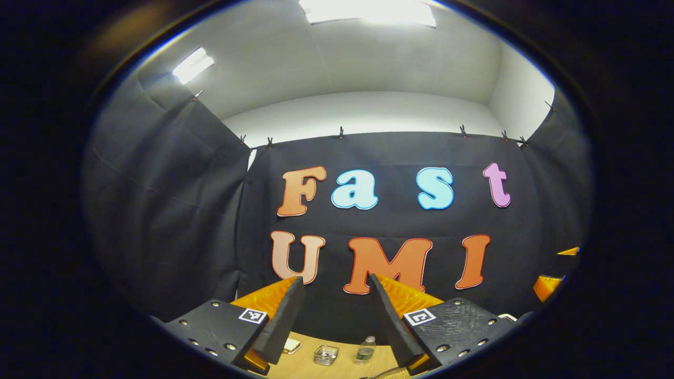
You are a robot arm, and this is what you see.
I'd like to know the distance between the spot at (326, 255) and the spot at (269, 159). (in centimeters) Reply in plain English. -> The segment joining the spot at (326, 255) and the spot at (269, 159) has a length of 52.2 centimeters.
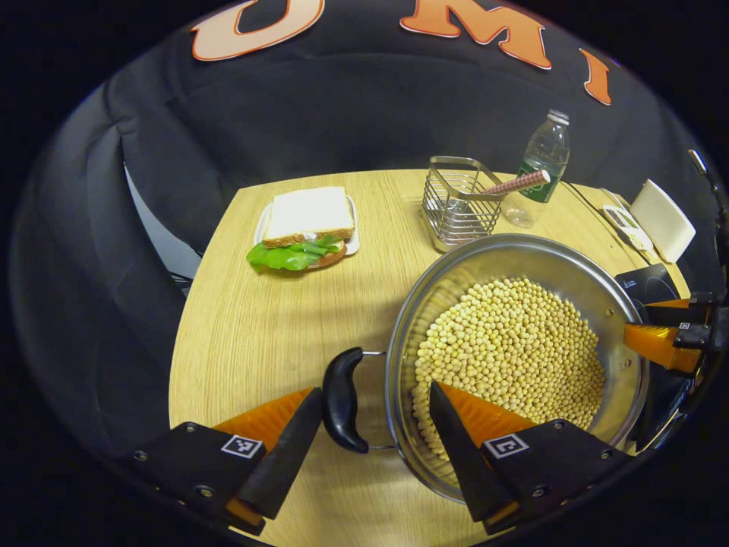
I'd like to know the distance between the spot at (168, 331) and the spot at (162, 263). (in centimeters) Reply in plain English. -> The segment joining the spot at (168, 331) and the spot at (162, 263) has a length of 20.5 centimeters.
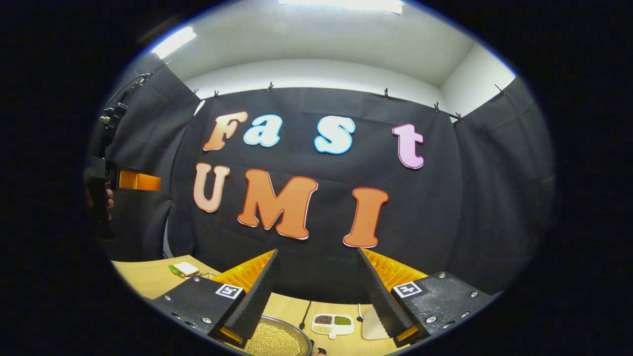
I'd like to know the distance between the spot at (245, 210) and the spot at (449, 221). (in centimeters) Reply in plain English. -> The segment joining the spot at (245, 210) and the spot at (449, 221) has a length of 82.2 centimeters.
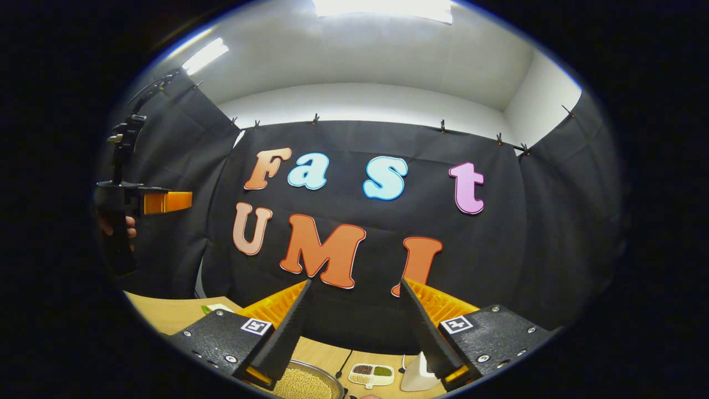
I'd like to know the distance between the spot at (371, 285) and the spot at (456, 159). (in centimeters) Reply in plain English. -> The segment joining the spot at (371, 285) and the spot at (456, 159) has a length of 59.2 centimeters.
